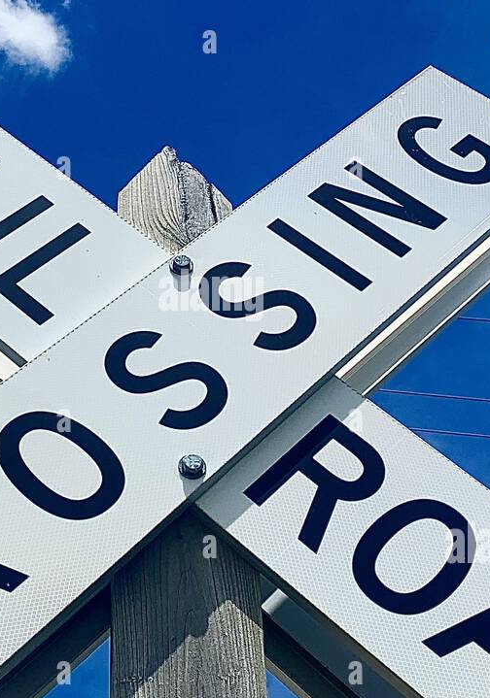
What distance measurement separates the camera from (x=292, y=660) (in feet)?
6.25

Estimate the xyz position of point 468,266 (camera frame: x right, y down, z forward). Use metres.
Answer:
(0.52, -0.19, 2.46)

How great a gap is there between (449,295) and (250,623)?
995 mm

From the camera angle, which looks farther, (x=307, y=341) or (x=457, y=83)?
(x=457, y=83)

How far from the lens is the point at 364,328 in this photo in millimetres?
2189

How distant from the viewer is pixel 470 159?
2574 millimetres

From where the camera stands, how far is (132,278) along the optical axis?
2.25m

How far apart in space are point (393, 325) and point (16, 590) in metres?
1.03

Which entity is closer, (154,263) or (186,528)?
(186,528)

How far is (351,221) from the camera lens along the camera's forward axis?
2.40 m

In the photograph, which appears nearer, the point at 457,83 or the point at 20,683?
the point at 20,683

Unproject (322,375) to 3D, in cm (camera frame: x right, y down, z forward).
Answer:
(15, 5, 210)

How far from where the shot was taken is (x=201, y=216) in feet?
8.19

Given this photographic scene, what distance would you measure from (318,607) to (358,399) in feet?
1.53

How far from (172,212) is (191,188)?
105 mm

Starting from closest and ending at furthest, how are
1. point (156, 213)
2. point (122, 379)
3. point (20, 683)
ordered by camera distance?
point (20, 683), point (122, 379), point (156, 213)

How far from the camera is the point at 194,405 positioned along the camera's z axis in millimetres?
2038

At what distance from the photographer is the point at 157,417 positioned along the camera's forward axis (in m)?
2.01

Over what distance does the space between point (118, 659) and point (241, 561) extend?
30cm

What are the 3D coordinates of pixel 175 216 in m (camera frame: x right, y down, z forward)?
(-0.17, -0.31, 2.47)

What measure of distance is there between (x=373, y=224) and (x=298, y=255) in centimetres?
21

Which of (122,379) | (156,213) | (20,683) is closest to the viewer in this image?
(20,683)

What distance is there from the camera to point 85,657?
1.81 m
